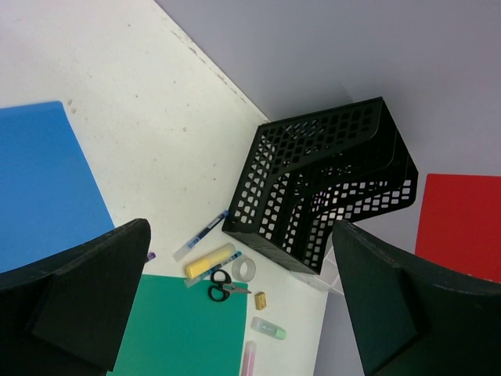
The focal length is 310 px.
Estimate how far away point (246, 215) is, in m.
0.57
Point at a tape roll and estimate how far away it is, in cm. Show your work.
Location: (247, 276)
Opposite edges: (240, 280), (248, 257)
Size in the image = √((248 − 240)² + (280 − 257)²) = 24 px
True size ≈ 4.9 cm
Depth = focal length × true size / size in the image = 310 × 4.9 / 24 = 63.3 cm
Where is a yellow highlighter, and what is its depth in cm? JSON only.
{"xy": [202, 264], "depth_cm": 53.5}
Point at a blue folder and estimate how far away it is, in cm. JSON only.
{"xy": [52, 207], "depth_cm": 37.5}
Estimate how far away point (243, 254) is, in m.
0.63
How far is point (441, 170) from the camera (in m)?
0.72
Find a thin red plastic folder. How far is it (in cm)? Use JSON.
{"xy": [459, 221], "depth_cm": 48.9}
